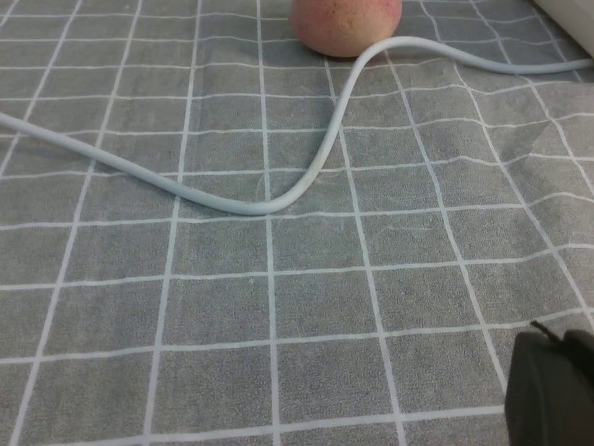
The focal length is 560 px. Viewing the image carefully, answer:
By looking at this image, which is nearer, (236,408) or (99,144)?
(236,408)

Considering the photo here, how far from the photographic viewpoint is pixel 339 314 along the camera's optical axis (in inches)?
9.84

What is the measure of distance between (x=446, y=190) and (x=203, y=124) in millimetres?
150

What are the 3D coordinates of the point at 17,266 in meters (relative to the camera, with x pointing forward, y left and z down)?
(0.254, 0.121, 0.019)

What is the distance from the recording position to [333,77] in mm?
398

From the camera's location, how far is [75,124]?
33.0cm

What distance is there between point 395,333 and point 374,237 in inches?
2.33

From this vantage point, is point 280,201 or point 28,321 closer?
point 28,321

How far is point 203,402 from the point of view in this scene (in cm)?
21.5

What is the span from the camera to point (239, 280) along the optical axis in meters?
0.259

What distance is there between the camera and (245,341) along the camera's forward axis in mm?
236

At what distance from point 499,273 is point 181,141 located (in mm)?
190

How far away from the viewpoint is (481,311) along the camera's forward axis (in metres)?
0.258

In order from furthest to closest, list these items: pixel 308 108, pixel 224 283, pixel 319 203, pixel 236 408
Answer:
1. pixel 308 108
2. pixel 319 203
3. pixel 224 283
4. pixel 236 408

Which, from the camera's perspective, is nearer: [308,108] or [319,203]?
[319,203]

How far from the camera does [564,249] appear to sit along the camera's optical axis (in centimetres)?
28.0

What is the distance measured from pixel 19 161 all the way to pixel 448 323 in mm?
232

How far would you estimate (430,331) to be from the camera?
0.248m

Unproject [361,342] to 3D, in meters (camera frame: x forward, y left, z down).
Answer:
(0.240, -0.028, 0.052)

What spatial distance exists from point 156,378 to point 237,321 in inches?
1.59

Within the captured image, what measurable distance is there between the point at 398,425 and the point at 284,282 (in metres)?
0.082

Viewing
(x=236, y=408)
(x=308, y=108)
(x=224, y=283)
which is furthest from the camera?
(x=308, y=108)

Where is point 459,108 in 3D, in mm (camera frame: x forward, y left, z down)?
(376, -111, -78)
